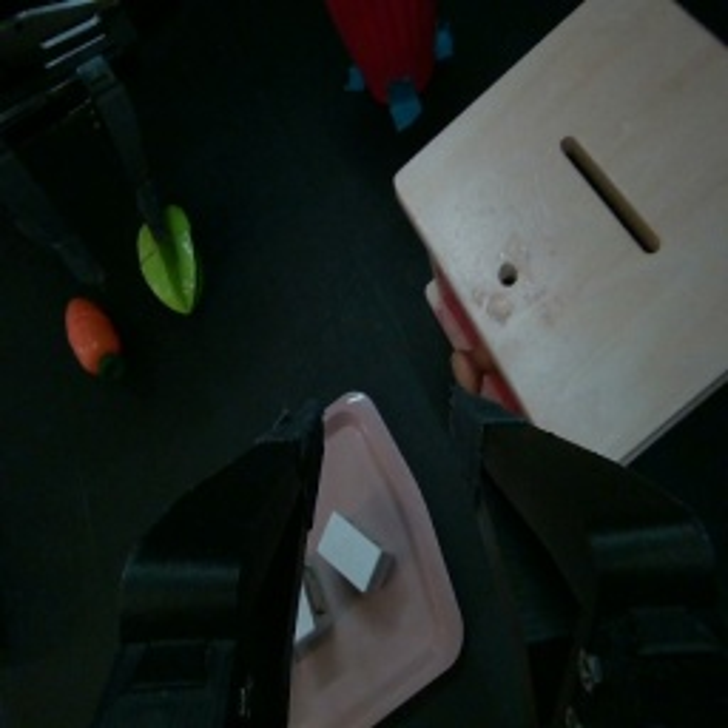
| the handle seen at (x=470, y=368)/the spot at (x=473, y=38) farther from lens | spot at (x=473, y=38) |
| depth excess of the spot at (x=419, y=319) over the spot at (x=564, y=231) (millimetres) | 134 |
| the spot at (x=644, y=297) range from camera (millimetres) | 189 |
